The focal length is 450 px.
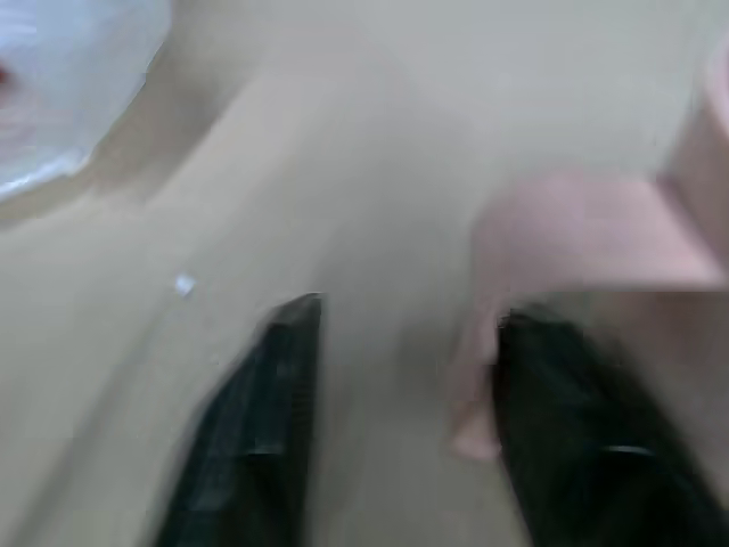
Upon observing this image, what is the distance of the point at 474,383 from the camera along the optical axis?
0.10 meters

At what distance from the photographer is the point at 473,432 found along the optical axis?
0.289 ft

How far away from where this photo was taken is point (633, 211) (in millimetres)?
74

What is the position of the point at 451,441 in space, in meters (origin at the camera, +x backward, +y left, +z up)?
(-0.088, -0.018, -0.033)

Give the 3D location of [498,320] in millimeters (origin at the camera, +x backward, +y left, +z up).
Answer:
(-82, -25, -9)

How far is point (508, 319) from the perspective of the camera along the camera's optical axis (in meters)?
0.08

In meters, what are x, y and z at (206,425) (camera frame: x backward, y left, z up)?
(-0.064, 0.022, -0.022)

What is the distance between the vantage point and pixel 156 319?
0.13 m

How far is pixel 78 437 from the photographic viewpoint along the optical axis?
108 millimetres

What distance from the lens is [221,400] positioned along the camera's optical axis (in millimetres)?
66

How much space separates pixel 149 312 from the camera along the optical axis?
13.1cm

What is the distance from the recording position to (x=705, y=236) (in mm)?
68

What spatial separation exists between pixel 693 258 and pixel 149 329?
126 mm

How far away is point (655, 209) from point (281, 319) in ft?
0.22
